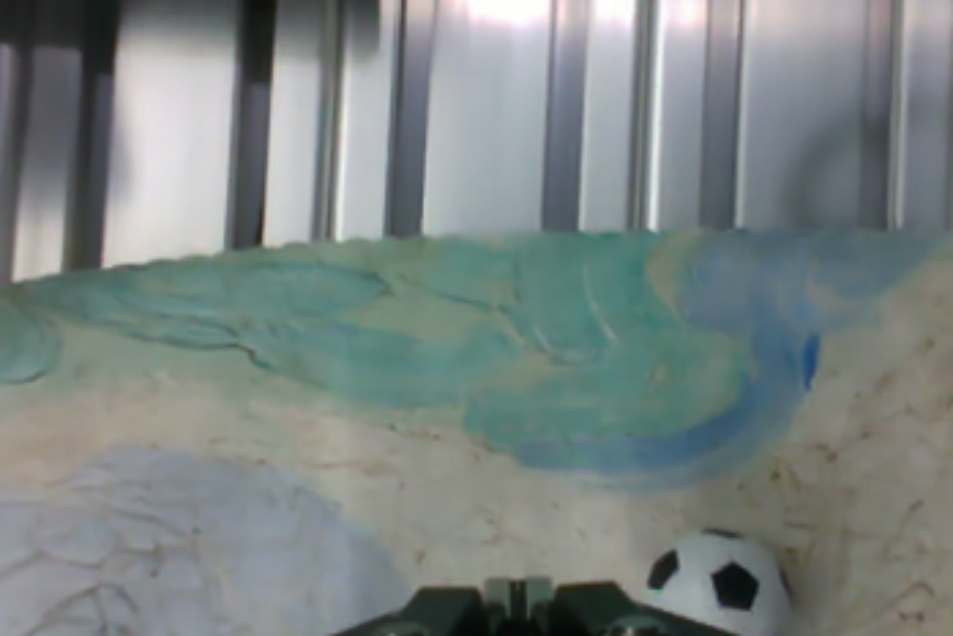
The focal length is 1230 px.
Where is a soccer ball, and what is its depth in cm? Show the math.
Pixel: (716, 582)
Opposite edges: (660, 558), (789, 602)
Size in the image = sqrt((789 - 660)**2 + (602 - 558)**2) = 136 px
True size ~ 3.0 cm
Depth = focal length * true size / size in the image = 1230 * 3.0 / 136 = 27.1 cm
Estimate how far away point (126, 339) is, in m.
0.301
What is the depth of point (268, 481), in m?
0.301
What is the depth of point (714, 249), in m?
0.305
